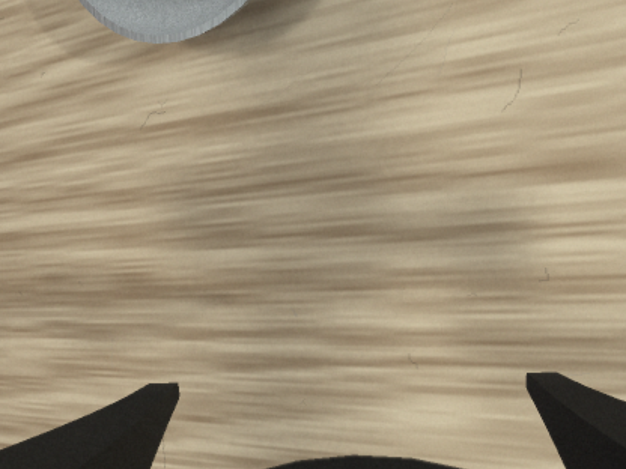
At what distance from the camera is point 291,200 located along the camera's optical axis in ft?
0.757

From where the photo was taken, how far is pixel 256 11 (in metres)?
0.228

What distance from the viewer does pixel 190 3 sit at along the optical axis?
0.232 m

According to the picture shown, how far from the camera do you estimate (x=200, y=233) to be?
0.827 feet

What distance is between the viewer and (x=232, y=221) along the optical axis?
244mm

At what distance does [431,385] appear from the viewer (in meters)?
0.213

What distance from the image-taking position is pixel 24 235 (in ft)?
0.987

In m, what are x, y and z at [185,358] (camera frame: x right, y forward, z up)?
(-0.062, 0.264, -0.061)

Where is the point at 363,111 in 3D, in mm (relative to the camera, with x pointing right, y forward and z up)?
(20, 213, 48)

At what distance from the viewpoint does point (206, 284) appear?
0.254m

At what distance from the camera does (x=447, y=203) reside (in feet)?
0.666

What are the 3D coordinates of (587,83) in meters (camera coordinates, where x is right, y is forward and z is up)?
(0.093, 0.179, 0.051)
